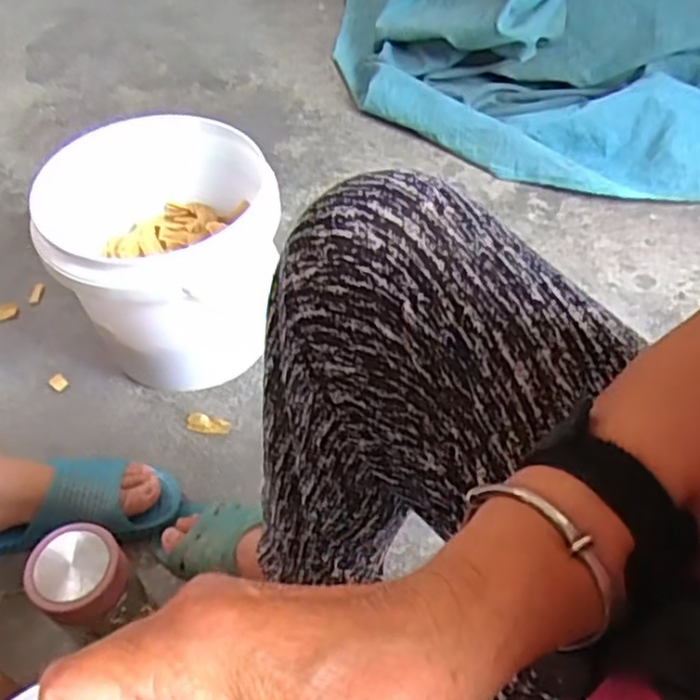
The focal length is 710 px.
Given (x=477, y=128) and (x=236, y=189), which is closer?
(x=236, y=189)

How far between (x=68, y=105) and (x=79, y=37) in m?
0.25

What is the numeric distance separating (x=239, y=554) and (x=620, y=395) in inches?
18.57

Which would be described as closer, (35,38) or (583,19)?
(583,19)

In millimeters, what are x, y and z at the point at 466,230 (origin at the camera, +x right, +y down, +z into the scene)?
(59, -60, 360)

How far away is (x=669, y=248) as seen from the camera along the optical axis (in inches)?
39.45

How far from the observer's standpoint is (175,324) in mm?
721

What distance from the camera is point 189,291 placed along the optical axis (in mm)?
691

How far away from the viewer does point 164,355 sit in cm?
78.8

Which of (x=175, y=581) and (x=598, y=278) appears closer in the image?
(x=175, y=581)

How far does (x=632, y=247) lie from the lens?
100.3 cm

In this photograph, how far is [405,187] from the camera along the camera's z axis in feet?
1.19

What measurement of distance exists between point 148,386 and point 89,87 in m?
0.66

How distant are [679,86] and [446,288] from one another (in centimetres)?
94.3

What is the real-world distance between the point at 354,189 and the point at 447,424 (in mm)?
128

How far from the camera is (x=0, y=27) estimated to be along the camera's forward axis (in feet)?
4.51

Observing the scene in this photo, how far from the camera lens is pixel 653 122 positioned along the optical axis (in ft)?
3.53

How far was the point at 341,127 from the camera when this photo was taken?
1174 mm

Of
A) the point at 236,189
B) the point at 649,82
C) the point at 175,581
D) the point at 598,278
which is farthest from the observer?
the point at 649,82

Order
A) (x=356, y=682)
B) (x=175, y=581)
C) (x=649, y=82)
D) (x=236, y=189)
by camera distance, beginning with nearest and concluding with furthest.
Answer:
(x=356, y=682) → (x=175, y=581) → (x=236, y=189) → (x=649, y=82)

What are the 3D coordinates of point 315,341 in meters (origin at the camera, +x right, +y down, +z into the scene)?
(-0.019, -0.005, 0.389)

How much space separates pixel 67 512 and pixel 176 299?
234 mm

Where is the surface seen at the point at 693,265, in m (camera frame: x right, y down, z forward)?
(0.470, -0.115, 0.975)
